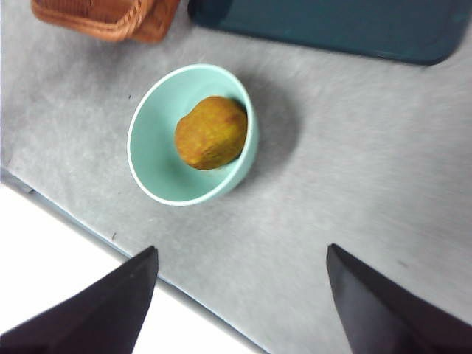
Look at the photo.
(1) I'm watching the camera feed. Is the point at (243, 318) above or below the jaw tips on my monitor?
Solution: below
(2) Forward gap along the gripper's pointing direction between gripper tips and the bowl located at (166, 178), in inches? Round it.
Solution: 7
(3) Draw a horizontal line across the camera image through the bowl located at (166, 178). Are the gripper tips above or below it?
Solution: below
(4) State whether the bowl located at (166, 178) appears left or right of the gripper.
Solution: left
